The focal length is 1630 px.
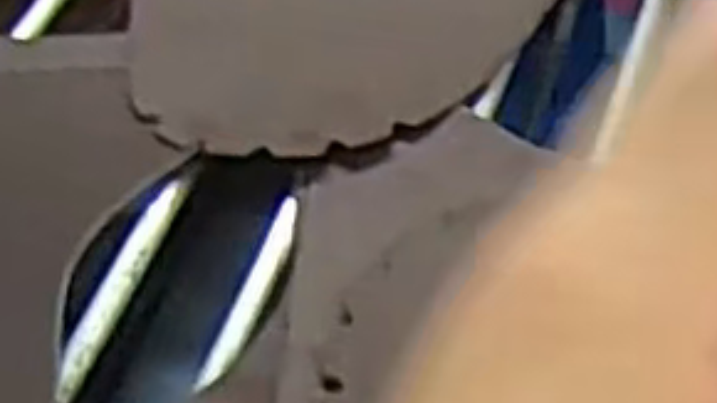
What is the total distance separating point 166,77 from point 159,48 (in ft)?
0.060

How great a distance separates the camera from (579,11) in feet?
2.497

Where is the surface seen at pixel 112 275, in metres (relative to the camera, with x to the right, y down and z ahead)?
(-0.099, 0.030, 0.664)

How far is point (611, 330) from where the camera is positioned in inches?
7.64

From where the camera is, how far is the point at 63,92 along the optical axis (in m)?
0.742

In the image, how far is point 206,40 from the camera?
2.469ft

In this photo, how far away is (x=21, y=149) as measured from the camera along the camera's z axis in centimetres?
73.6

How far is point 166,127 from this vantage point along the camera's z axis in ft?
2.348

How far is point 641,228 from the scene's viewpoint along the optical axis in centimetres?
19.7

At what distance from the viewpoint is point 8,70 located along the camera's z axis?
0.736m

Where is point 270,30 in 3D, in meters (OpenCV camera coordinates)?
(-0.041, -0.079, 0.759)

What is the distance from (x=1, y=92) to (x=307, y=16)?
0.145 metres

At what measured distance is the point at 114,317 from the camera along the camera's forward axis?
2.143ft

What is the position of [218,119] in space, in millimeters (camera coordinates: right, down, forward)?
(-61, -36, 722)

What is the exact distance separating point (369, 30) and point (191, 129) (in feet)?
0.350
